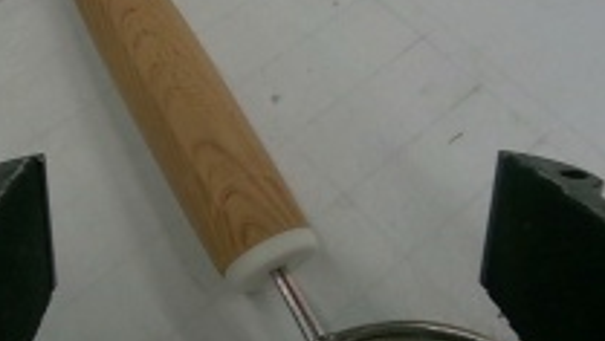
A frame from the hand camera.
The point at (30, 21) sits 16.4 cm from the camera.
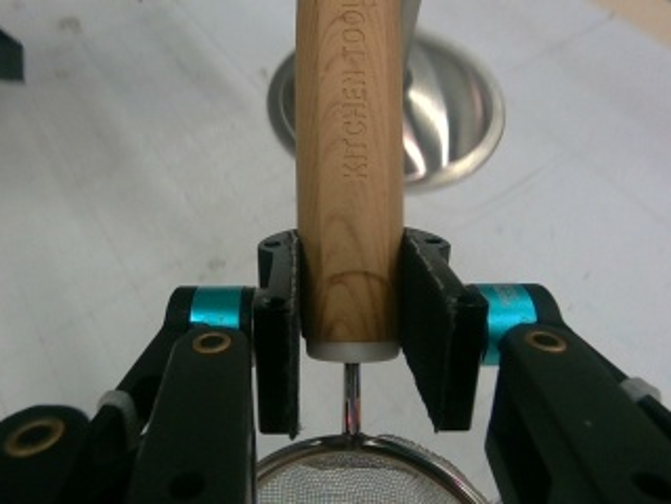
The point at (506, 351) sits 6.8 cm from the camera.
